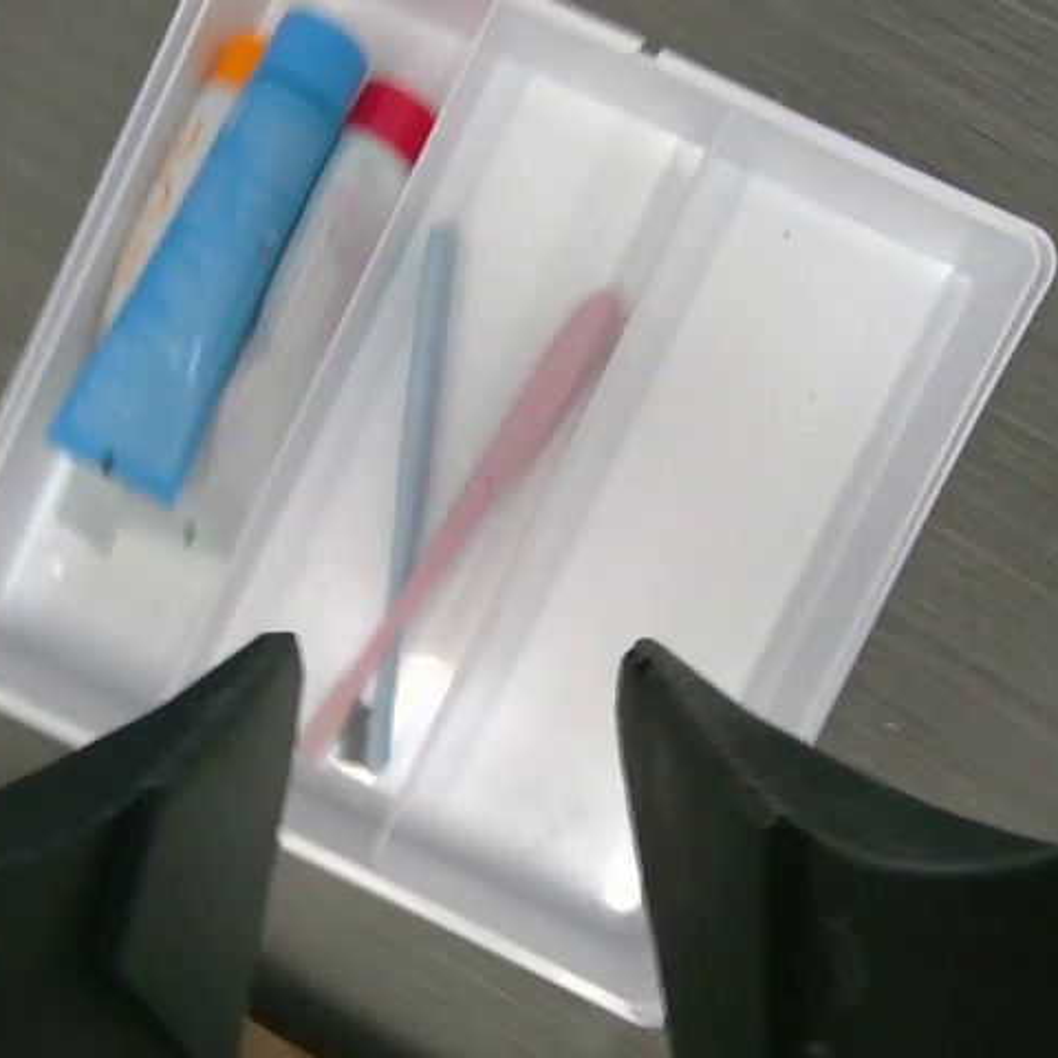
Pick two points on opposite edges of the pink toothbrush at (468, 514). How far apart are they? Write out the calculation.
Physical size ~ 18.9 cm
Edges: (307, 757), (615, 295)
Size in the image = sqrt((615 - 307)**2 + (757 - 295)**2) = 555 px
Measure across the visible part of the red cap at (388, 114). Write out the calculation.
Physical size ~ 2.4 cm
Edges: (357, 95), (426, 139)
Size in the image = sqrt((426 - 357)**2 + (139 - 95)**2) = 82 px
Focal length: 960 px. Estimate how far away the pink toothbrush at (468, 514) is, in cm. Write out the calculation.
Depth = focal length * physical size / size in the image = 960 * 18.9 / 555 = 32.7 cm
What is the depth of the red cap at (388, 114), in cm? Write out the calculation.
Depth = focal length * physical size / size in the image = 960 * 2.4 / 82 = 28.1 cm
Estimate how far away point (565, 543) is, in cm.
32.5
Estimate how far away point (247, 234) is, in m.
0.278
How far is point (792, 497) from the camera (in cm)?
32.3
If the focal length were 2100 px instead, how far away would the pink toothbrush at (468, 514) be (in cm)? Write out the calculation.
Depth = focal length * physical size / size in the image = 2100 * 18.9 / 555 = 71.5 cm
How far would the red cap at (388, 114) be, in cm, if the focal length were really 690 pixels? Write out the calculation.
Depth = focal length * physical size / size in the image = 690 * 2.4 / 82 = 20.2 cm
